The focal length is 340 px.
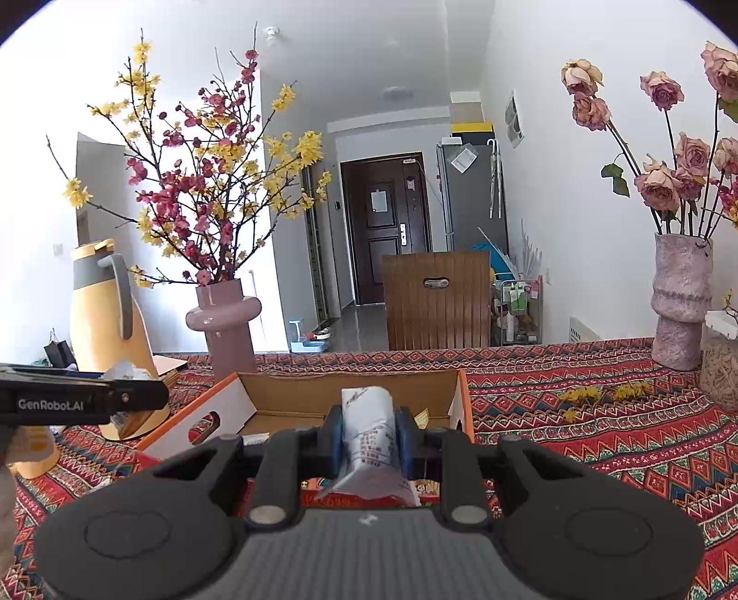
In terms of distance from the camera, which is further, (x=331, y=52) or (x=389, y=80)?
(x=389, y=80)

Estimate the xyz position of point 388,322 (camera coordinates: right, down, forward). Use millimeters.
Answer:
(66, -40, 1256)

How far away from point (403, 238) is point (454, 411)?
180.50 inches

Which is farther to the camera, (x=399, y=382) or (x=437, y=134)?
(x=437, y=134)

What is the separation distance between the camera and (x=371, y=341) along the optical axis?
11.070 ft

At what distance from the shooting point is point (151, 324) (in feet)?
10.680

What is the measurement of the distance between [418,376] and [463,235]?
2.760m

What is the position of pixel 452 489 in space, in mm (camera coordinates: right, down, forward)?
(17, 32, 65)

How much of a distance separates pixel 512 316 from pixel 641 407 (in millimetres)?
1667

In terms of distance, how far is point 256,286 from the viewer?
292.2 cm

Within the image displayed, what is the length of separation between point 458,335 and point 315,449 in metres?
1.159

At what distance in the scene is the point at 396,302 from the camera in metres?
1.239

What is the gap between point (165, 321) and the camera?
319.4 cm

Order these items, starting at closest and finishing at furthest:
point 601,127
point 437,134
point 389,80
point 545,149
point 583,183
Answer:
1. point 601,127
2. point 583,183
3. point 545,149
4. point 389,80
5. point 437,134

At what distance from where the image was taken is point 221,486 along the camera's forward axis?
2.61 inches

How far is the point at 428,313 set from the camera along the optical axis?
1.214m

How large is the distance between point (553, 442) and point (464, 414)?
13.0 cm

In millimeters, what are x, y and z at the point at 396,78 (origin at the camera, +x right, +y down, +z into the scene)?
(272, -2615, 2804)

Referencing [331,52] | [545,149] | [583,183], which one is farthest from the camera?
[331,52]

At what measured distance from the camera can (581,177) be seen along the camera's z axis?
1.067 m

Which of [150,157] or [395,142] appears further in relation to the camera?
[395,142]

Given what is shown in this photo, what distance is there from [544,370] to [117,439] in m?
0.713

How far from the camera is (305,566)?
1.70 inches
